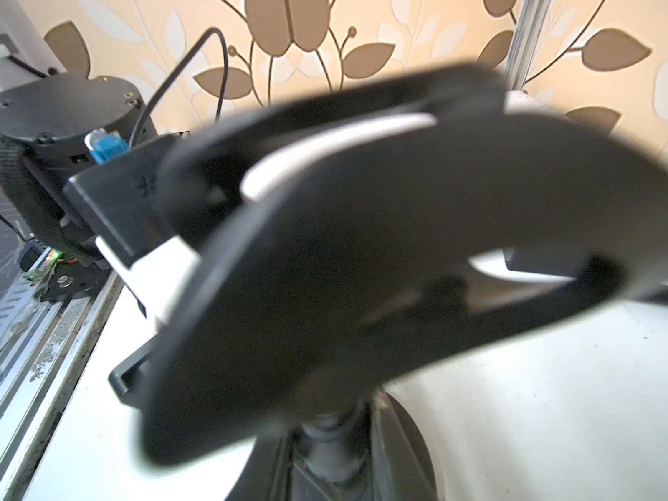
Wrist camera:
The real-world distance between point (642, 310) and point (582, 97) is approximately 409 mm.
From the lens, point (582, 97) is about 490 mm away.
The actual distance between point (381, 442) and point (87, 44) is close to 733 mm.
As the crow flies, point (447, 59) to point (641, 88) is 308 mm.
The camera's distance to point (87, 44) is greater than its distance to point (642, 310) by 233 mm.
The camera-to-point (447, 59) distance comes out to 584 mm.
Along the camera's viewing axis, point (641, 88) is 408 mm out.
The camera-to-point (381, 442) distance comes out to 70 mm.
